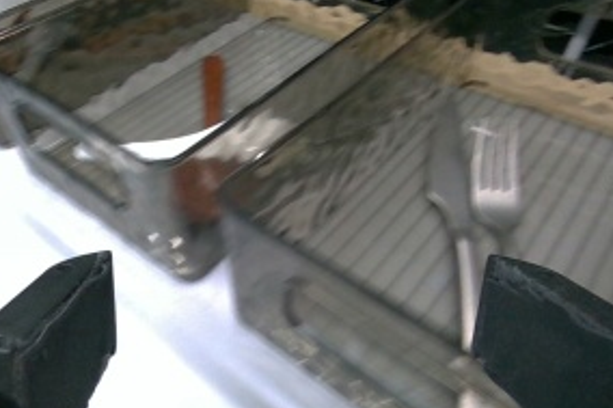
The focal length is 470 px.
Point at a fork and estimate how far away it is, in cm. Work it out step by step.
Pixel: (497, 204)
Edge pixels: (471, 186), (519, 186)
Span in pixels = 519 - 471 = 48 px
Real span ≈ 2.5 cm
Depth = focal length * real span / span in pixels = 470 * 2.5 / 48 = 24.5 cm
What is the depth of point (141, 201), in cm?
20.0
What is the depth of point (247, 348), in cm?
20.7
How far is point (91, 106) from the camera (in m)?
0.320
